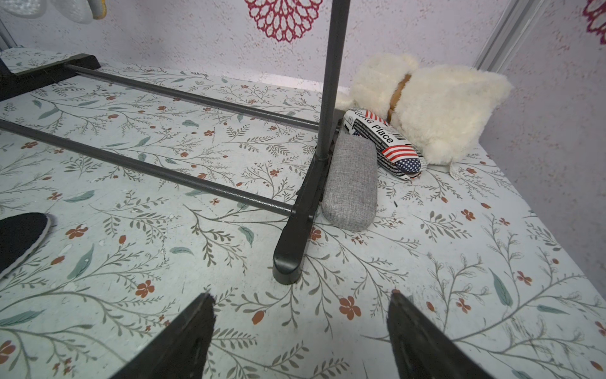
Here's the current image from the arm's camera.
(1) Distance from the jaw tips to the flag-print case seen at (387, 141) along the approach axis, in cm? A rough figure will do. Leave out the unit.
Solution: 25
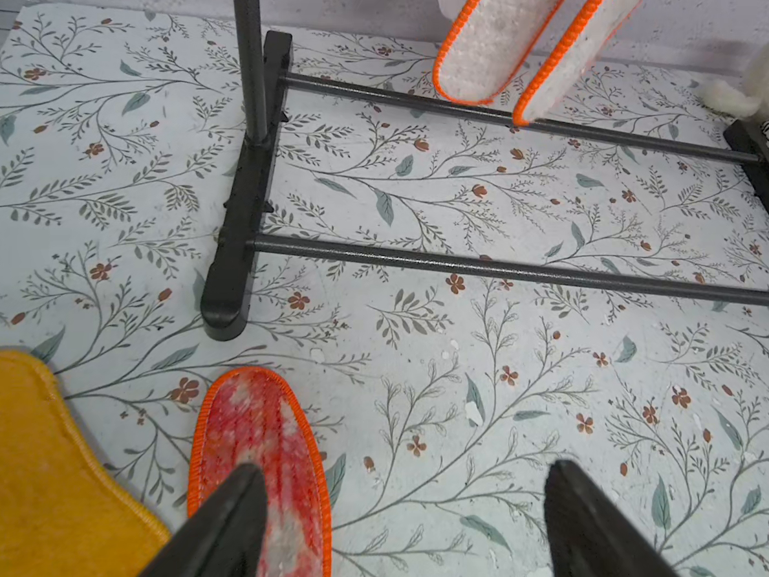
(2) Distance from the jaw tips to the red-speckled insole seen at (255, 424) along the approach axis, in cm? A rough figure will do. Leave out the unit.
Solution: 13
